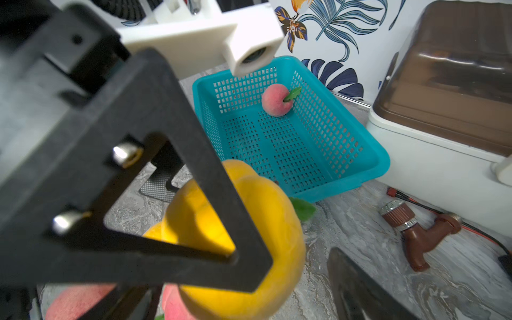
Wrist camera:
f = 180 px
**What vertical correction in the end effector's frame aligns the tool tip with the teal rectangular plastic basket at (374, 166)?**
down: 3.6 cm

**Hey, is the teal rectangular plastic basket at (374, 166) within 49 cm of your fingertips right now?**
yes

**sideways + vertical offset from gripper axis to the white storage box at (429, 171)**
right: 25.8 cm and down: 4.4 cm

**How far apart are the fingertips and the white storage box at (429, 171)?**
30.6 cm

